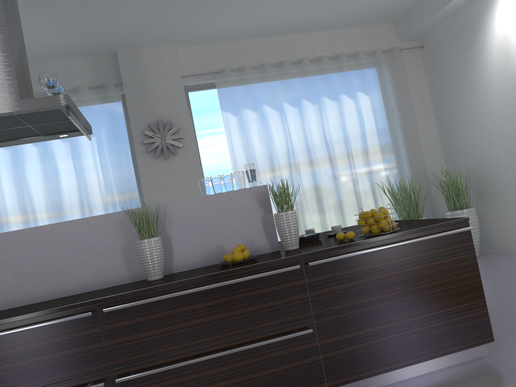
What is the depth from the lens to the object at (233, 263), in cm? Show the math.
Opposite edges: (219, 264), (256, 257)
True span parallel to the image plane ≈ 22.6 cm
Span in pixels = √((256 - 219)² + (264 - 257)²) = 38 px
Focal length ≈ 450 px
Distance = focal length × true span / span in pixels = 450 × 22.6 / 38 = 267.6 cm
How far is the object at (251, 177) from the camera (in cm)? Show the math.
Opposite edges: (250, 169), (252, 186)
True span parallel to the image plane ≈ 12.2 cm
Span in pixels = √((252 - 250)² + (186 - 169)²) = 17 px
Distance = focal length × true span / span in pixels = 450 × 12.2 / 17 = 322.9 cm
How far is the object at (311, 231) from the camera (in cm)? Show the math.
Opposite edges: (304, 232), (315, 230)
True span parallel to the image plane ≈ 8.1 cm
Span in pixels = √((315 - 304)² + (232 - 230)²) = 11 px
Distance = focal length × true span / span in pixels = 450 × 8.1 / 11 = 331.4 cm
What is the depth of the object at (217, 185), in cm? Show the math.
Opposite edges: (215, 175), (218, 193)
True span parallel to the image plane ≈ 11.8 cm
Span in pixels = √((218 - 215)² + (193 - 175)²) = 18 px
Distance = focal length × true span / span in pixels = 450 × 11.8 / 18 = 295.0 cm
